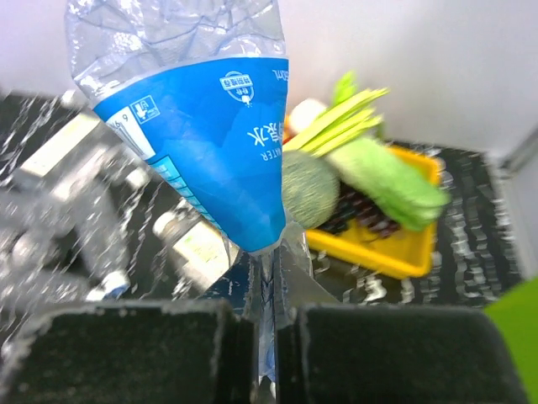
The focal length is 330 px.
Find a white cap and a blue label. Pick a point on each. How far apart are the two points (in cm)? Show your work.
White cap: pixel (137, 178), depth ≈ 59.3 cm
Blue label: pixel (204, 122), depth ≈ 10.0 cm
Offset in the image plane ≈ 22.4 cm
Depth offset = 59.3 - 10.0 = 49.3 cm
Straight-line distance = √(offset in the image plane² + depth offset²) = √(22.4² + 49.3²) = 54.2 cm
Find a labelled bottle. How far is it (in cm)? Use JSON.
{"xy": [103, 244], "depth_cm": 56.1}
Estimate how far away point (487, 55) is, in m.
0.548
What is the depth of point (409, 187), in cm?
49.1
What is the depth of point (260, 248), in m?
0.112
